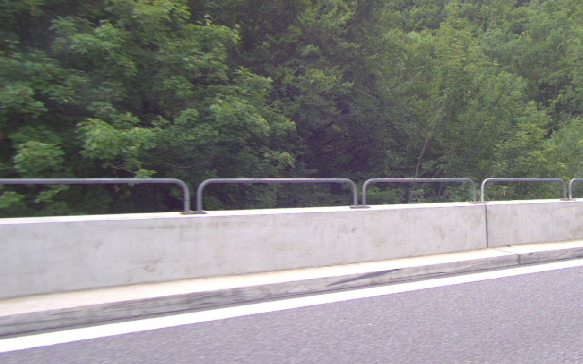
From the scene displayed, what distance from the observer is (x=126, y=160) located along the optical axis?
8.40 metres

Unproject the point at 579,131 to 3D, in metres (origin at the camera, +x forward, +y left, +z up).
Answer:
(15.73, -10.43, 1.76)

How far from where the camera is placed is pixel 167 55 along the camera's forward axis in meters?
8.70

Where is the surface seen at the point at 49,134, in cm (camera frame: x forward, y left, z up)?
(775, 373, 73)

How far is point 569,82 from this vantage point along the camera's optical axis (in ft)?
189

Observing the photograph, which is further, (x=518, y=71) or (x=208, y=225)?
(x=518, y=71)

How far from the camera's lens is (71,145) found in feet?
29.6

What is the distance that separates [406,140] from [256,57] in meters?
6.55

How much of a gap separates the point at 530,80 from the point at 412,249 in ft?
193

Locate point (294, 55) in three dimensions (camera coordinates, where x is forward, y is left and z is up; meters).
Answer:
(14.84, -0.12, 3.89)

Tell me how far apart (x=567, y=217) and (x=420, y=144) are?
6206 mm

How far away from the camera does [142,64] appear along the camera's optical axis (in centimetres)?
875

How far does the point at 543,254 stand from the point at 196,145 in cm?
647

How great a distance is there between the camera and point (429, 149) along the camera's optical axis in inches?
582

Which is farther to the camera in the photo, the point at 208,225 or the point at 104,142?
the point at 104,142

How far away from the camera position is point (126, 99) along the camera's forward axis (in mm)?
9250

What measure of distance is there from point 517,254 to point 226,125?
548cm

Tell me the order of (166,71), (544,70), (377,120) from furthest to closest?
(544,70) → (377,120) → (166,71)

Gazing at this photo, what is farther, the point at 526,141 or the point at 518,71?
the point at 518,71

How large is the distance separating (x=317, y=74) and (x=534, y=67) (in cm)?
5647

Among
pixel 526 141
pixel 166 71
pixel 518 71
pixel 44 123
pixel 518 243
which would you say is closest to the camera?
pixel 518 243

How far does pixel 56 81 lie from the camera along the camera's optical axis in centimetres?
785

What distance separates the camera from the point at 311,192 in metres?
14.8
